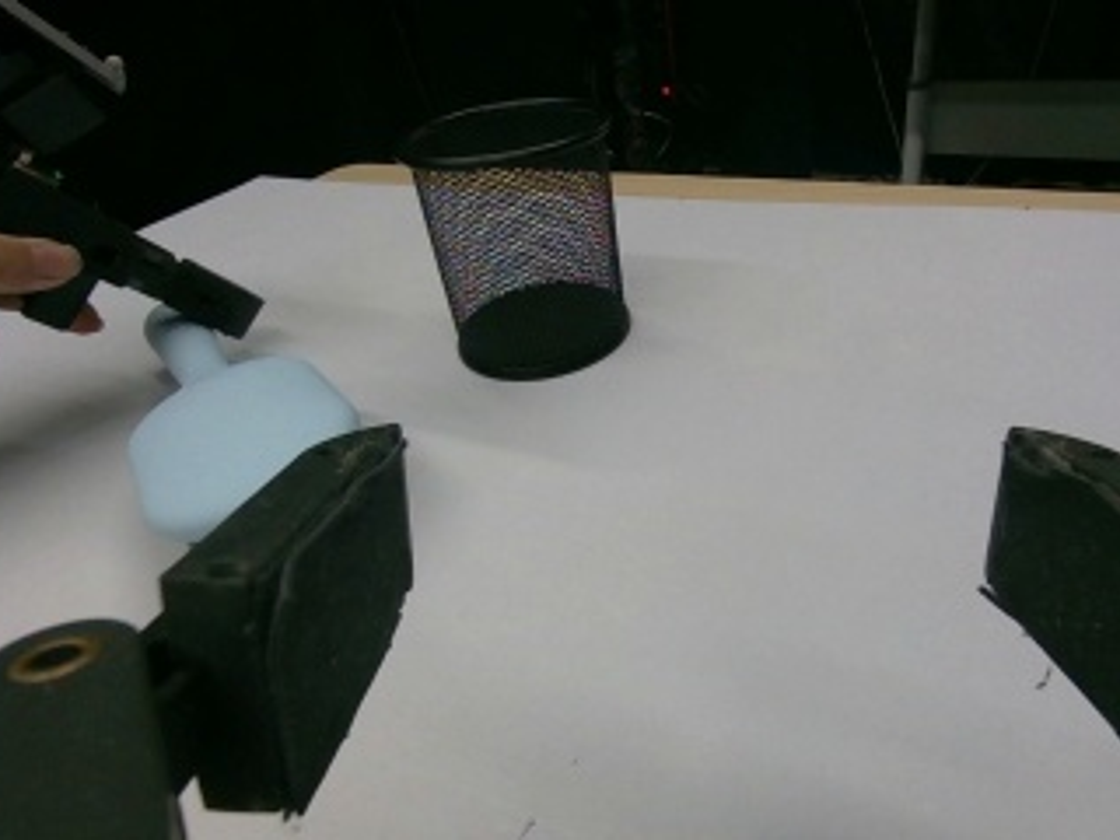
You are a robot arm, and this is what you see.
In the real world, how wide is the cup near (505,162)? 7.4 centimeters.
How big is the cup near (505,162) along its longest side? 12.1 centimeters.
Estimate the distance between the camera and the cup near (505,162). 27.9 centimeters.
